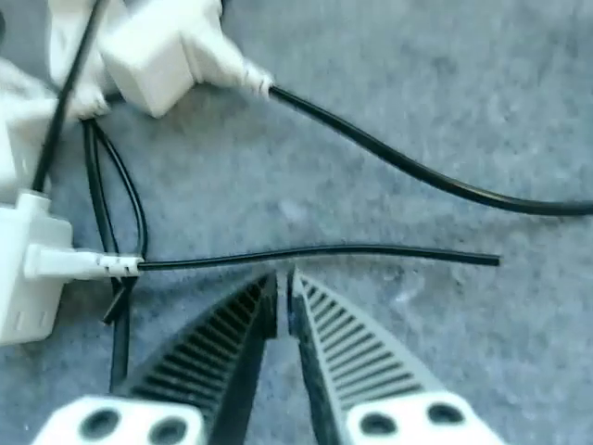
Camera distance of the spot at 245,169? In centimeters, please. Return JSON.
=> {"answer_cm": 18.4}
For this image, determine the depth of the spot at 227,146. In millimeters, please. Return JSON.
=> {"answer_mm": 189}
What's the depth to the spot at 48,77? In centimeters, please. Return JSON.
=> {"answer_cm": 22.3}
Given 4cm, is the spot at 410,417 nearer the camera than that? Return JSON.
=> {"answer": false}
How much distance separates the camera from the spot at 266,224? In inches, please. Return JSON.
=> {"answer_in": 6.8}
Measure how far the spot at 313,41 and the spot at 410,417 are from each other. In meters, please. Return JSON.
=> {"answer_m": 0.174}
